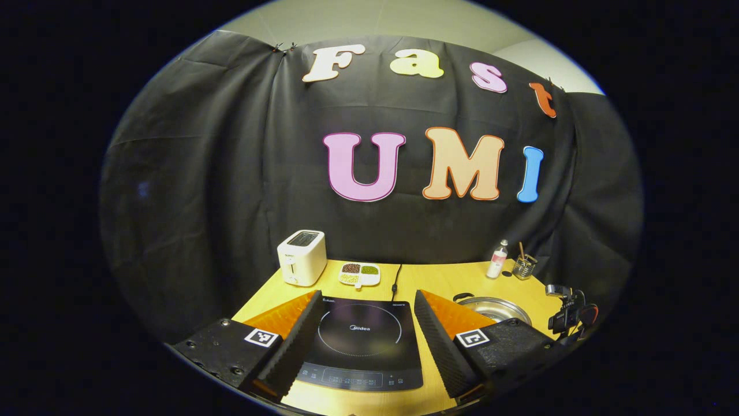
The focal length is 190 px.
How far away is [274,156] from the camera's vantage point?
26.52 inches

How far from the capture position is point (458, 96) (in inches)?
20.81

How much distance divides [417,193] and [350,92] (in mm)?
526

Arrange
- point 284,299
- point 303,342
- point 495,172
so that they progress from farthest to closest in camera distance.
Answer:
1. point 495,172
2. point 284,299
3. point 303,342

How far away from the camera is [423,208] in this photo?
68.6cm

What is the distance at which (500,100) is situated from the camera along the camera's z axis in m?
0.51

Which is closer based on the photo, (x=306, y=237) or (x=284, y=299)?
(x=284, y=299)

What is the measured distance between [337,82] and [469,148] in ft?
1.97

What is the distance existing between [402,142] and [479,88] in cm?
48.4

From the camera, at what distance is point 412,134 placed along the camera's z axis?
599 mm

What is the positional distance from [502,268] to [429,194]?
55.3 centimetres

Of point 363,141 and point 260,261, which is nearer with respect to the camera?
point 363,141

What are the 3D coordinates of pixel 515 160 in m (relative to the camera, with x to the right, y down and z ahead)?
(0.632, -0.251, 0.582)

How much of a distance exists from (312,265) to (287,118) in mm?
671

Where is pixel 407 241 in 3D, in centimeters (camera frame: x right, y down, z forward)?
(15.3, 13.8, 73.3)

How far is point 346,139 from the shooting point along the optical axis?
2.086 ft

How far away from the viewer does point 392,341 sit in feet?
1.02

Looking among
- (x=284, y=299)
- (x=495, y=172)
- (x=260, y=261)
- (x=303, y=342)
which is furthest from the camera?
(x=260, y=261)

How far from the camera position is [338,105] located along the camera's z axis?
0.60 m

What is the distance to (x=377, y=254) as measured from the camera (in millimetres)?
761

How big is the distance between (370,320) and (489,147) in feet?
2.56

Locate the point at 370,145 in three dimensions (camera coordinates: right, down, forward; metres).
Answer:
(0.004, -0.274, 0.634)

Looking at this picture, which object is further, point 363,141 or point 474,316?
point 363,141
